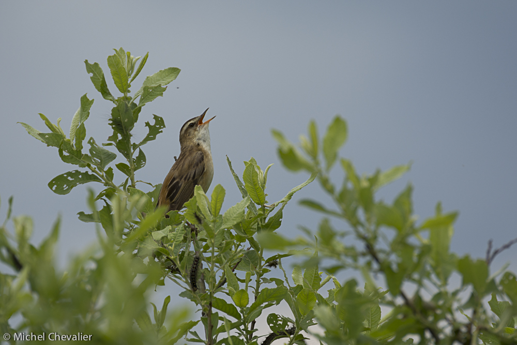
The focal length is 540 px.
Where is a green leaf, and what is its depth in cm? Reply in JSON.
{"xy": [241, 187], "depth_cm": 46.4}
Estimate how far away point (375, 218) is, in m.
0.326
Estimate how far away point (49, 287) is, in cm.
31.9
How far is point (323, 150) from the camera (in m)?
0.330
